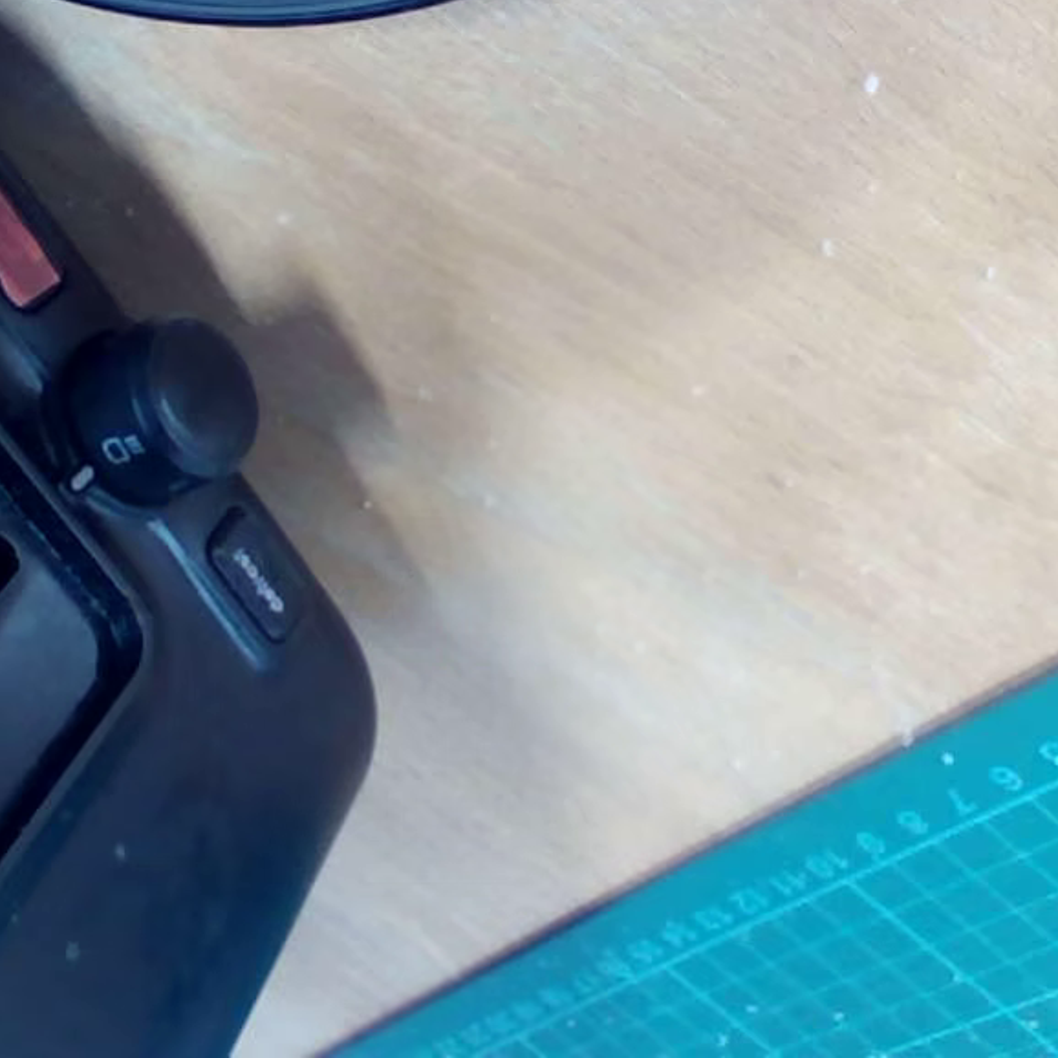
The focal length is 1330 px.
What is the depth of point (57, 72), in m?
0.316
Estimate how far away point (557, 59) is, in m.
0.273
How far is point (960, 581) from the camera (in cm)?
30.7
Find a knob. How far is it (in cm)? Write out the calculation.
Position in the image: (161, 383)
Edges: (77, 444), (249, 372)
Size in the image = sqrt((249 - 77)^2 + (444 - 372)^2) = 186 px
True size ≈ 3.7 cm
Distance from the camera = focal length * true size / size in the image = 1330 * 3.7 / 186 = 26.5 cm
